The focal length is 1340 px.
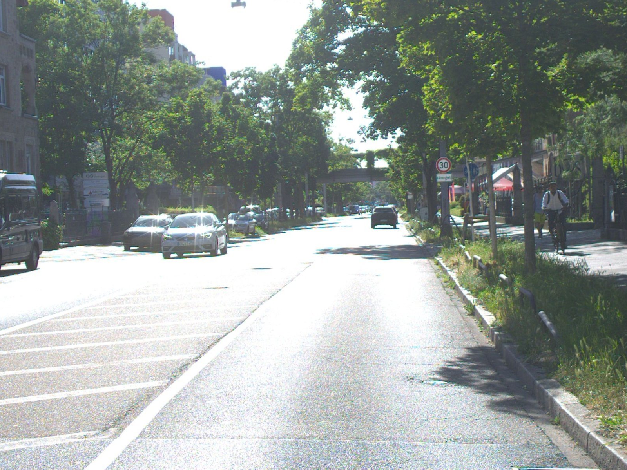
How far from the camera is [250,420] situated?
32.3 feet

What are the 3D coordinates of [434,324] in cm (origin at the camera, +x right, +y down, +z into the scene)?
(155, 114, 1713)

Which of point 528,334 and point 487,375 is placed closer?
point 487,375

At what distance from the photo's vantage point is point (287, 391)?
1130cm

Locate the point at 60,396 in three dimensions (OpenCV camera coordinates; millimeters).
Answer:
(-2071, 1315, 11023)

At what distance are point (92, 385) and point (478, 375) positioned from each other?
11.6ft

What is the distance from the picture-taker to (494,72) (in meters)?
20.5

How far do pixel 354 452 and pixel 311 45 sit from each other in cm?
4519

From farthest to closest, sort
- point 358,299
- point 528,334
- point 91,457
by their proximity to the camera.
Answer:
point 358,299 > point 528,334 > point 91,457

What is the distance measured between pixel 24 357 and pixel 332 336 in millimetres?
3689

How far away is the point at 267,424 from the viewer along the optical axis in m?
9.73

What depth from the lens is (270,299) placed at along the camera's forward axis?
70.7 feet

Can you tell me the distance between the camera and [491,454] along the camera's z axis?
8.69 metres

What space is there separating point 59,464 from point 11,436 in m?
1.08

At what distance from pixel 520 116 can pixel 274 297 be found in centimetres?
542

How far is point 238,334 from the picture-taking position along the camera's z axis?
52.4 ft

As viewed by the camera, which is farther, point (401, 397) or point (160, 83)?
point (160, 83)

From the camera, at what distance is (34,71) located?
68002 millimetres

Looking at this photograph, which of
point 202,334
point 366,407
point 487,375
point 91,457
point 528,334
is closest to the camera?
point 91,457

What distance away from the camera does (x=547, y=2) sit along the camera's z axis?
18478 mm

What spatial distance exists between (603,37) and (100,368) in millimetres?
8769

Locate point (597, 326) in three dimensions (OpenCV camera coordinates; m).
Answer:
(2.85, 0.90, 13.41)
